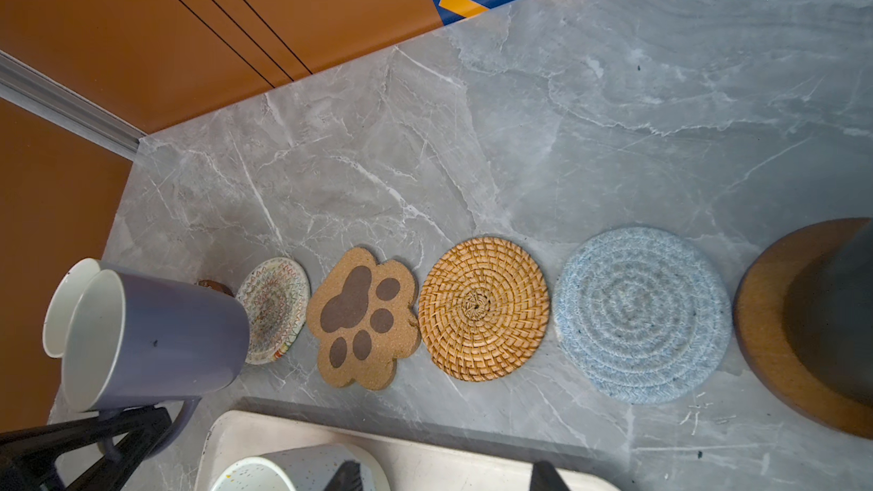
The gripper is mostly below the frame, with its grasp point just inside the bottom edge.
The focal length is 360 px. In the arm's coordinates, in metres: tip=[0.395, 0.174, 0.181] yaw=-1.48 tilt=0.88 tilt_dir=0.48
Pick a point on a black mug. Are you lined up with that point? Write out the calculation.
Black mug: pixel (872, 340)
Spot straight below the gripper: (551, 434)
Error right in the image ≈ 0.136 m
Error up in the image ≈ 0.039 m
Image right, in the arm's axes = (cos(yaw), sin(yaw)) = (cos(-1.48), sin(-1.48)) = (0.091, -0.996)
Image up, in the arm's axes = (-sin(yaw), cos(yaw)) = (0.996, 0.091)
Move = error right × image right + error up × image up = 0.136 × (0.091, -0.996) + 0.039 × (0.996, 0.091) = (0.051, -0.132) m
Goal = tip + move = (0.395, 0.174) + (0.051, -0.132) = (0.446, 0.042) m
Distance to move = √(0.051² + (-0.132)²) = 0.142 m
Lined up (within 0.02 m)? 0.142 ≥ 0.02, so no
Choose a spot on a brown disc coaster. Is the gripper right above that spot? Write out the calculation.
Brown disc coaster: pixel (482, 304)
Spot straight below the gripper: (551, 434)
Error right in the image ≈ -0.043 m
Error up in the image ≈ 0.087 m
Image right, in the arm's axes = (cos(yaw), sin(yaw)) = (cos(-1.48), sin(-1.48)) = (0.091, -0.996)
Image up, in the arm's axes = (-sin(yaw), cos(yaw)) = (0.996, 0.091)
Move = error right × image right + error up × image up = -0.043 × (0.091, -0.996) + 0.087 × (0.996, 0.091) = (0.083, 0.051) m
Goal = tip + move = (0.395, 0.174) + (0.083, 0.051) = (0.478, 0.225) m
Distance to move = √(0.083² + 0.051²) = 0.097 m
Lined up (within 0.02 m)? 0.097 ≥ 0.02, so no
